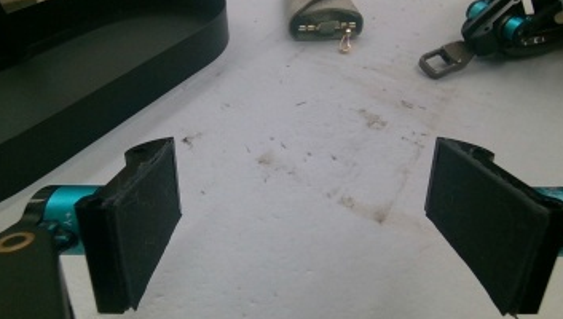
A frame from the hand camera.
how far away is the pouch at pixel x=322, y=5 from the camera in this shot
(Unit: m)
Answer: 0.283 m.
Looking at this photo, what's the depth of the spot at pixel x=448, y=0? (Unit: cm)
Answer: 36.5 cm.
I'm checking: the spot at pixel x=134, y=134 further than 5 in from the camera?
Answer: Yep.
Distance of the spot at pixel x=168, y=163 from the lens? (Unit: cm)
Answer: 9.7 cm.
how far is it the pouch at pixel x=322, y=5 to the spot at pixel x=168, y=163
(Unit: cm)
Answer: 23.5 cm.
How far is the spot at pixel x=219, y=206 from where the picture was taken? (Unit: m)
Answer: 0.169 m.
